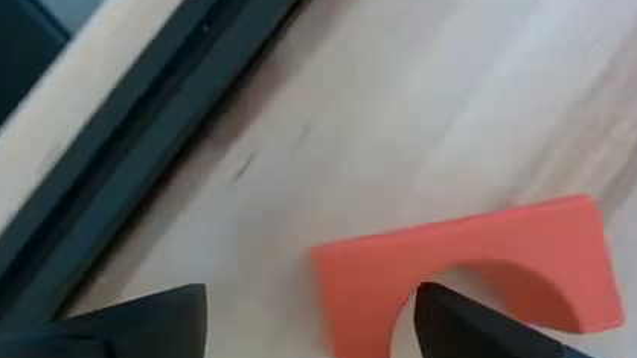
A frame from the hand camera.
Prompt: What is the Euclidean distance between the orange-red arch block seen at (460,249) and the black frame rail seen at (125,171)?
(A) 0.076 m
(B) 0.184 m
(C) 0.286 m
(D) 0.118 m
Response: A

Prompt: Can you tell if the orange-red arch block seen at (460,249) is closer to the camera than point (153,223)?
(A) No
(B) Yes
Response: B

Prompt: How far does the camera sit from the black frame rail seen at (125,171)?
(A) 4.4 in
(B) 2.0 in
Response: A

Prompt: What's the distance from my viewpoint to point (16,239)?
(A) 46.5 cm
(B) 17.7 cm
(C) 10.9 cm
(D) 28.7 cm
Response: C

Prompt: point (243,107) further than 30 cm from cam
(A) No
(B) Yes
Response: A

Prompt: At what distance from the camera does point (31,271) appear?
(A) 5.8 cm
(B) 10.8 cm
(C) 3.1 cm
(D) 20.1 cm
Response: B

